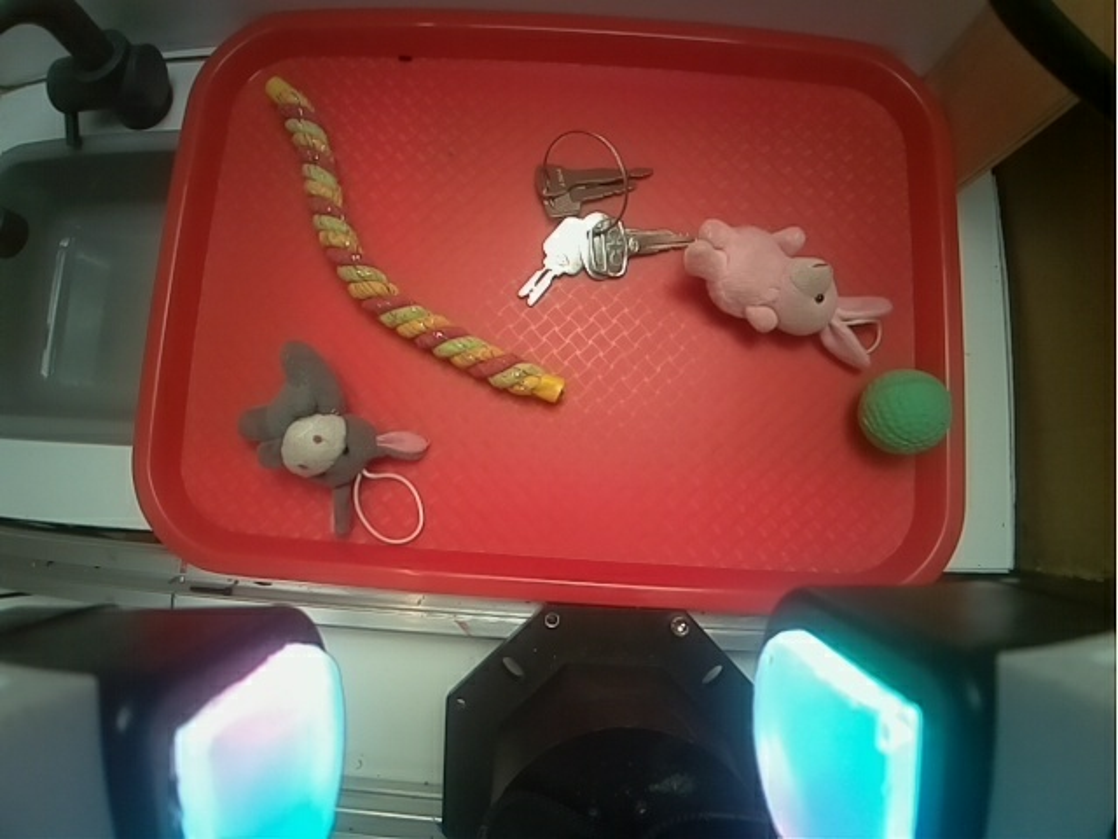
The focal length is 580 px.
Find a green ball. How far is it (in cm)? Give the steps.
Position in the image: (905, 411)
Edges: (858, 412), (951, 412)
Size in pixels = 951 - 858 = 93 px
Actual size ≈ 4.2 cm
Distance = focal length × actual size / size in pixels = 580 × 4.2 / 93 = 26.2 cm
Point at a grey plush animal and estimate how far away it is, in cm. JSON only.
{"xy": [315, 430], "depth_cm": 25.7}
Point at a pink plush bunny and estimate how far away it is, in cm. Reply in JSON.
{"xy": [769, 289], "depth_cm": 27.1}
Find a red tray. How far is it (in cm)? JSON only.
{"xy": [699, 507], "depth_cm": 28.7}
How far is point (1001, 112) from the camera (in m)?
0.264
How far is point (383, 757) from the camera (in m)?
0.282
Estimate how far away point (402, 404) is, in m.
0.296
